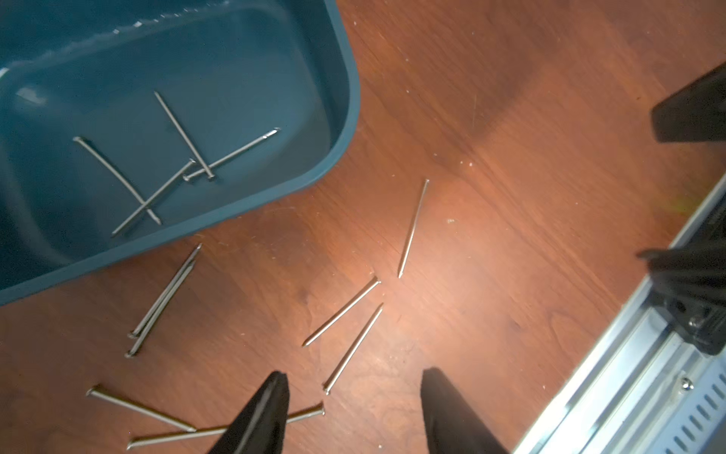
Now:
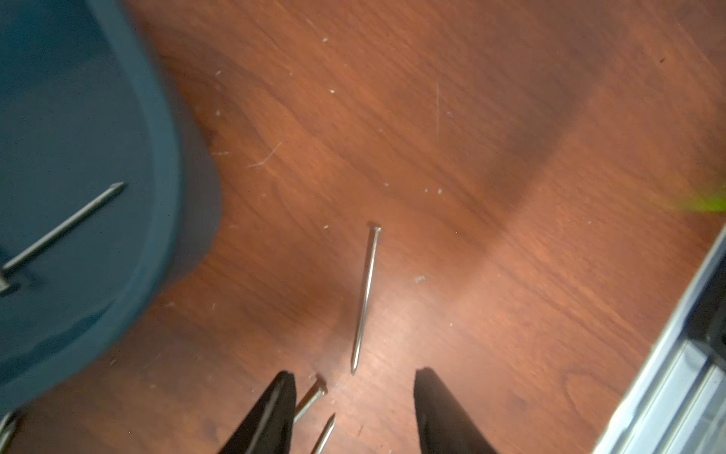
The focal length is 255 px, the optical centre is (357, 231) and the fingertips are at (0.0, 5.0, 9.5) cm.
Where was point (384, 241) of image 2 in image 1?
[429, 191]
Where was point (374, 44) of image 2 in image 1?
[437, 65]
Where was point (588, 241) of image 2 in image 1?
[575, 216]
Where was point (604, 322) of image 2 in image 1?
[584, 279]
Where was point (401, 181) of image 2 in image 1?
[445, 154]
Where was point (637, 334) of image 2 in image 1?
[610, 294]
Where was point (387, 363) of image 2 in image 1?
[422, 275]
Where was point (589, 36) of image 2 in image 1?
[583, 75]
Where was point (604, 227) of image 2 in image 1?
[588, 209]
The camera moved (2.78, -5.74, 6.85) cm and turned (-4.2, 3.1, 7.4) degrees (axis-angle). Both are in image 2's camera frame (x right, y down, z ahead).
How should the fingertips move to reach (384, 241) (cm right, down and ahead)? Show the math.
Match in image 1: (429, 191)
Lens distortion: small
Corrected for the turn = (429, 191) rotated by (4.2, -3.1, -7.4) degrees = (408, 164)
Parallax in y = 164 - 241 = -77 px
Pixels from centre = 164 - 231 = -67 px
Depth = (focal length × move down - pixels from centre × move ahead) / parallax = (255 × (-5.74) - (-67) × 6.85) / (-77) = (-1463.7 - (-458.95)) / (-77) = -1004.75 / (-77) = 13.0 cm
Right of the camera = (x - centre x) × depth / focal length = (384 - 357) × 13.0 / 255 = 1.4 cm
Down from the camera = (y - centre y) × depth / focal length = (241 - 231) × 13.0 / 255 = 0.5 cm
From the fingertips = (right, down, depth) - fingertips = (1.4, 0.5, 13.0) - (0.0, 5.0, 9.5) = (1.4, -4.5, 3.5) cm
Would closing now pinch that exact spot? no
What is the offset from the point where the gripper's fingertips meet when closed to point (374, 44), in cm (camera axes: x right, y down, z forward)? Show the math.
Match in image 1: (437, 65)
Lens distortion: small
Corrected for the turn = (437, 65) rotated by (4.2, -3.1, -7.4) degrees = (402, 31)
Parallax in x = 402 - 374 = 28 px
Pixels from centre = 402 - 357 = 45 px
Depth = (focal length × move right - pixels from centre × move ahead) / parallax = (255 × 2.78 - 45 × 6.85) / 28 = (708.9 - 308.25) / 28 = 400.65 / 28 = 14.3 cm
Right of the camera ≈ 0.9 cm
Down from the camera ≈ -9.9 cm
From the fingertips = (right, down, depth) - fingertips = (0.9, -9.9, 14.3) - (0.0, 5.0, 9.5) = (0.9, -14.9, 4.8) cm
Would closing now pinch that exact spot? no
